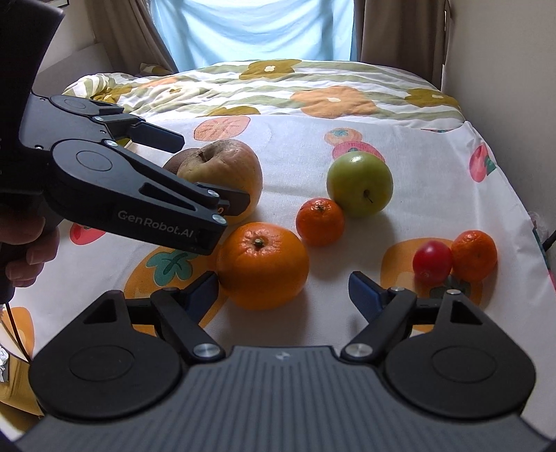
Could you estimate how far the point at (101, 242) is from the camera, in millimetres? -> Approx. 215 mm
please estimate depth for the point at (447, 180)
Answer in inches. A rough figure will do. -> Approx. 9 in
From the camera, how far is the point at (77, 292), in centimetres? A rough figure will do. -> Approx. 18 cm
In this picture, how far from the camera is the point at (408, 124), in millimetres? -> Approx. 664 mm
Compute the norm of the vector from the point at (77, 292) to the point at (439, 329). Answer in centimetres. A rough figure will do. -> Approx. 26 cm
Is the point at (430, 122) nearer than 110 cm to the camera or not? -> Yes
